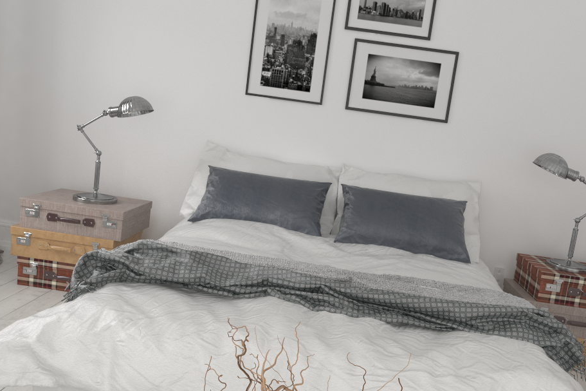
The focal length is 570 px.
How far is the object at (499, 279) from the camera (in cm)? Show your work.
Opposite edges: (503, 267), (501, 288)
Actual size ≈ 15.3 cm
Apparent size = √((503 − 501)² + (288 − 267)²) = 21 px
Distance = focal length × actual size / apparent size = 570 × 15.3 / 21 = 415.3 cm
